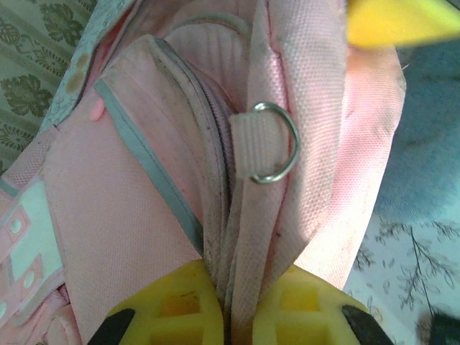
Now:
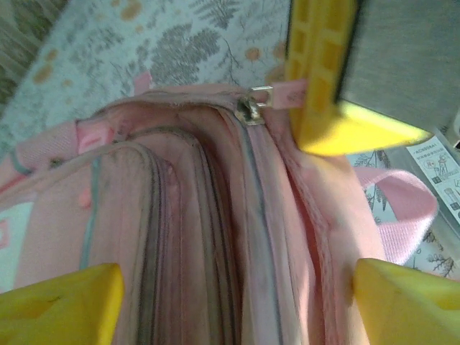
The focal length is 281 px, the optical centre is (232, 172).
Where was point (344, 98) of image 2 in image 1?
out of view
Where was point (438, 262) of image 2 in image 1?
out of view
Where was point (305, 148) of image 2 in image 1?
moved
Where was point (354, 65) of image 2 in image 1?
out of view
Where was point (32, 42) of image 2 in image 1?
[65, 49]
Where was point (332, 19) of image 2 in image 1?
out of view
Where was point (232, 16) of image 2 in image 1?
out of view
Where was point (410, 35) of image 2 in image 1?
out of view
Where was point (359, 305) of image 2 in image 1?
moved
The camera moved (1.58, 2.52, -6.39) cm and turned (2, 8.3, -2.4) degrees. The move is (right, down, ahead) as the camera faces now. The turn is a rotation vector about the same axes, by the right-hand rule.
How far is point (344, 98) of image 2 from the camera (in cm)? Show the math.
Same point in image 1: out of view, so can't triangulate
Estimated depth ≈ 7.6 cm
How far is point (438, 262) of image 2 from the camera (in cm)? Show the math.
Same point in image 1: out of view, so can't triangulate
Estimated depth ≈ 20.6 cm
